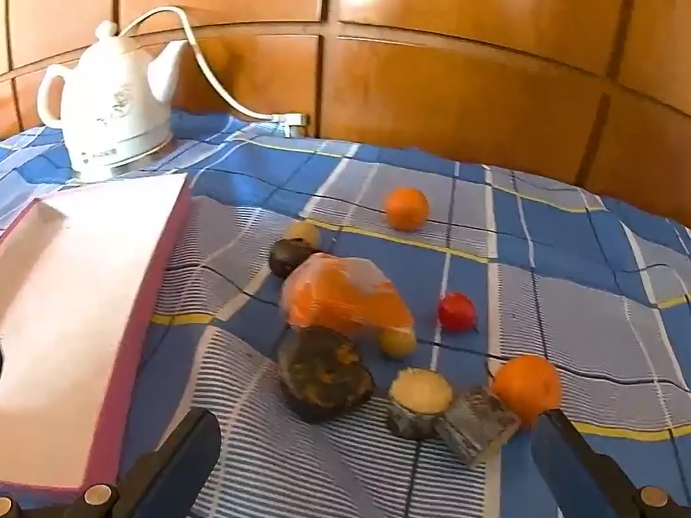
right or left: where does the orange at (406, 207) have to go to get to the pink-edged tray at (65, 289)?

Left.

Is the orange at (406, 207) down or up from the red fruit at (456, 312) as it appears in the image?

Up.

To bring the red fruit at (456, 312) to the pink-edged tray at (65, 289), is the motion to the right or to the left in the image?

Left.

